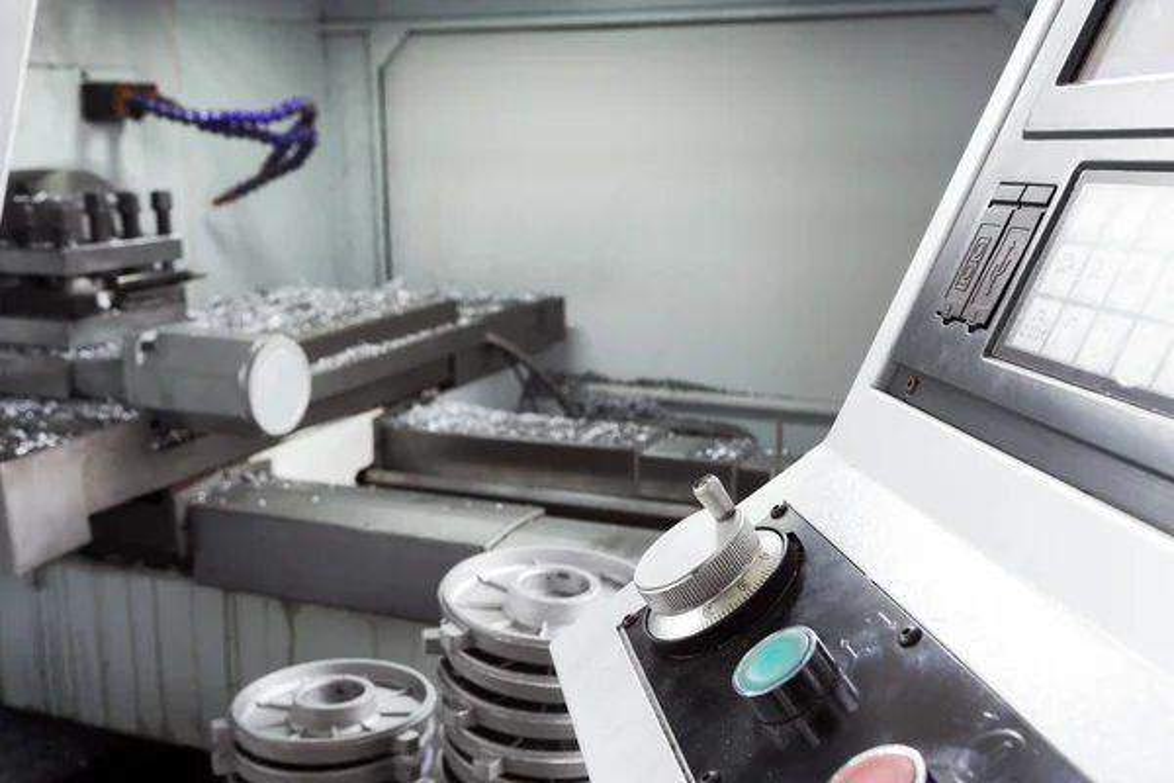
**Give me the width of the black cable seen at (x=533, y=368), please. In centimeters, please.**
1.7 cm

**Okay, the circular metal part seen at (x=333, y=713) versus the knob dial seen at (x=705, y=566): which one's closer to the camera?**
the knob dial

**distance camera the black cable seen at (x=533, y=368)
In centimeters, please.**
192.7 cm

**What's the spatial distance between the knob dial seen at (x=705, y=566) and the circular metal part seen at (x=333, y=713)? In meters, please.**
0.461 m

